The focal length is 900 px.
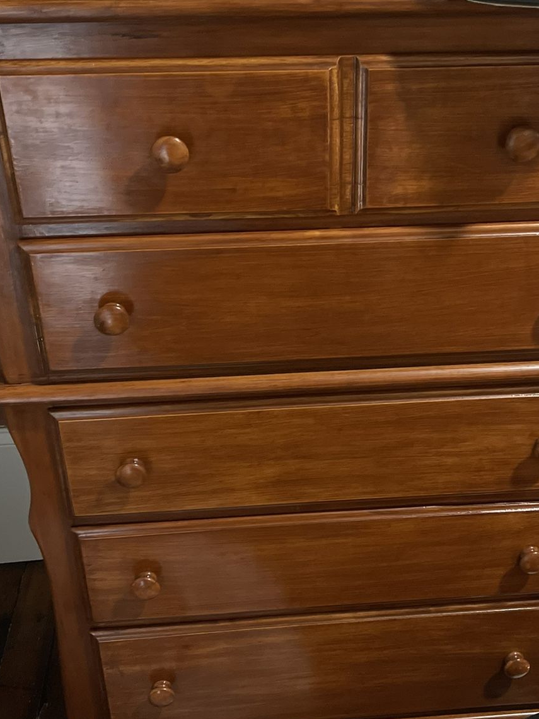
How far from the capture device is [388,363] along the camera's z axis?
1211mm

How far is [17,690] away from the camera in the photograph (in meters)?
1.79

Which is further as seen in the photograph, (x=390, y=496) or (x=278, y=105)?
(x=390, y=496)

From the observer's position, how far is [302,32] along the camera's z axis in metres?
0.99

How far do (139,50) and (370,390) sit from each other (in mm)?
535

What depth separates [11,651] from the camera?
1872 millimetres

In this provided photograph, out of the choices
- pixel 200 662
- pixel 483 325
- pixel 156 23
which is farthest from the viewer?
pixel 200 662

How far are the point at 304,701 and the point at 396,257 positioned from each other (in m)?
0.77

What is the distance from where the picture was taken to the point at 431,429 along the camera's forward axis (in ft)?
4.13

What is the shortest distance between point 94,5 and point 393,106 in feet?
1.16

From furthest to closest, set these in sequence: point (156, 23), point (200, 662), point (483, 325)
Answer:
point (200, 662) > point (483, 325) > point (156, 23)

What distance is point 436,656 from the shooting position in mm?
1455

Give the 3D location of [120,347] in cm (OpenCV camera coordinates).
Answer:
(-19, -2, 117)

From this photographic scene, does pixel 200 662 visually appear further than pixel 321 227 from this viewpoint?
Yes

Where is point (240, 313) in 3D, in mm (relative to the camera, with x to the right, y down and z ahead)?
(-36, -59, 1150)

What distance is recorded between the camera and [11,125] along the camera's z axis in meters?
1.03

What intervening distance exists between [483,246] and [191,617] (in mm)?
714

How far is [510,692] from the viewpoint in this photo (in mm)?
1508

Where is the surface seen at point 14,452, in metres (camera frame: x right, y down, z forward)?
(-0.53, 0.19, 1.93)

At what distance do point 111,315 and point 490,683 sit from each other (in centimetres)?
89

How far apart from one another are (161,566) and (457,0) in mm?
873

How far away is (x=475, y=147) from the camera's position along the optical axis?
1.06 meters
